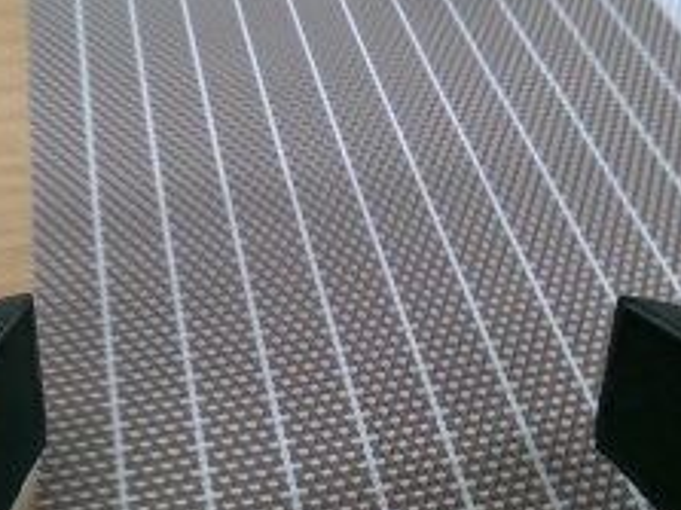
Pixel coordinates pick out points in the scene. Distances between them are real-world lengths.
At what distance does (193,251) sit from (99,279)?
18 millimetres

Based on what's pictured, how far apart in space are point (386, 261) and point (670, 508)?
0.195 feet

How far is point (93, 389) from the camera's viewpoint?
0.341ft

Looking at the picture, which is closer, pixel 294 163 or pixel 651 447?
pixel 651 447

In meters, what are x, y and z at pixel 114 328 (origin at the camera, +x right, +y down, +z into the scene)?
(-0.039, 0.013, 0.110)

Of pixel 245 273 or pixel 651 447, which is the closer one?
pixel 651 447

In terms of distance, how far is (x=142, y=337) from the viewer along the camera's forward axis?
0.361 feet

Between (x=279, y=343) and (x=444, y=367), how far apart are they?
0.091 ft

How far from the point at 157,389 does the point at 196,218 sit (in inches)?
1.39

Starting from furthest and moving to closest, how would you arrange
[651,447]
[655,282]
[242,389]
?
1. [655,282]
2. [242,389]
3. [651,447]

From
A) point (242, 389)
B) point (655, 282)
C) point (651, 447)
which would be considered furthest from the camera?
point (655, 282)

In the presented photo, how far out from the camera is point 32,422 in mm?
87

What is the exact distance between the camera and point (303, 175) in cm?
13.3

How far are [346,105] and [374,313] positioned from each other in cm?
5.1

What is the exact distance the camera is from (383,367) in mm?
111

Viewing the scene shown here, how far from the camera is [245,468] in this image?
100mm

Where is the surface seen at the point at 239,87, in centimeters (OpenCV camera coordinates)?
(-2.2, -3.7, 14.6)

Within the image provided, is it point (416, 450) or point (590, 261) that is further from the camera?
point (590, 261)

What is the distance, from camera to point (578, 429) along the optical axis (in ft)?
0.358

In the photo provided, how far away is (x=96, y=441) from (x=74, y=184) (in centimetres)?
5.3

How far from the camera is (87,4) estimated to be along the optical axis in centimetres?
15.7

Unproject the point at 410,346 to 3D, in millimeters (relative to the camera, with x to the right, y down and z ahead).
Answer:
(12, 16, 114)

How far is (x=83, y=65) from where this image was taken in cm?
14.6
